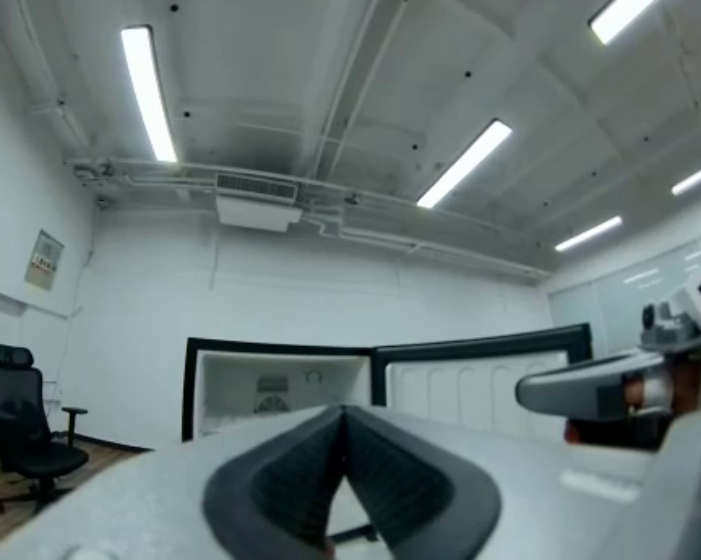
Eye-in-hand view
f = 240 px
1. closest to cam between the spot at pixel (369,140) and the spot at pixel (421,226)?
the spot at pixel (369,140)
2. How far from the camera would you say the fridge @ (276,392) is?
0.65 metres
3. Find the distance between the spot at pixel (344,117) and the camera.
2.28 metres
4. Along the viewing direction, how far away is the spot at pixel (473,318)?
4.19 metres
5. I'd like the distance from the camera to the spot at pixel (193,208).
2.92 metres
